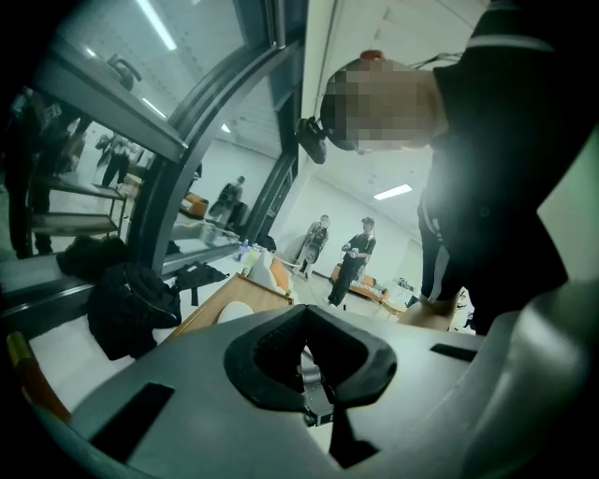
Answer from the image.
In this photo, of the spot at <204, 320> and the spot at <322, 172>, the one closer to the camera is the spot at <204, 320>.
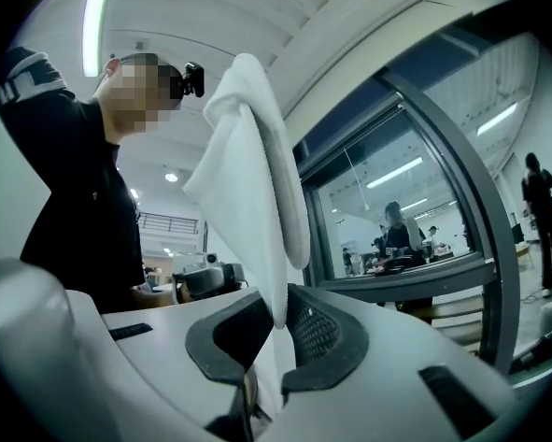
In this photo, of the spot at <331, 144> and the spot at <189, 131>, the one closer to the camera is the spot at <331, 144>.
